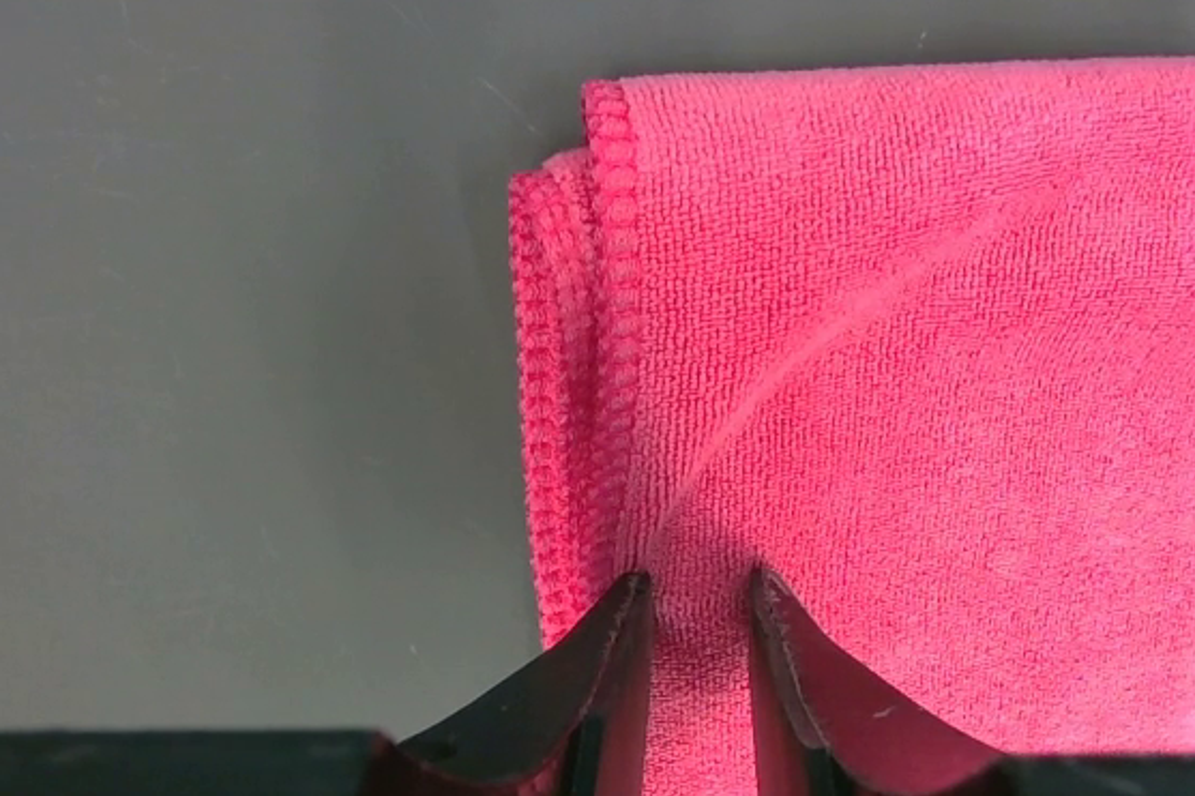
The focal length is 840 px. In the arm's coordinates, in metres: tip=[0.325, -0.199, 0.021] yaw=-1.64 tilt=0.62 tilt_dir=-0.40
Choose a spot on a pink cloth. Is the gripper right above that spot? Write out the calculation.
Pink cloth: pixel (1024, 355)
Spot straight below the gripper: (696, 591)
Gap right in the picture ≈ 0.055 m
Gap up in the picture ≈ 0.041 m
Picture right, in the arm's axes = (cos(yaw), sin(yaw)) = (cos(-1.64), sin(-1.64)) = (-0.069, -0.998)
Picture up, in the arm's axes = (-sin(yaw), cos(yaw)) = (0.998, -0.069)
Move = gap right × picture right + gap up × picture up = 0.055 × (-0.069, -0.998) + 0.041 × (0.998, -0.069) = (0.037, -0.058) m
New position = tip + move = (0.325, -0.199) + (0.037, -0.058) = (0.362, -0.257) m
Length of the move = √(0.037² + (-0.058)²) = 0.069 m
Lined up (within 0.02 m)? 0.069 ≥ 0.02, so no
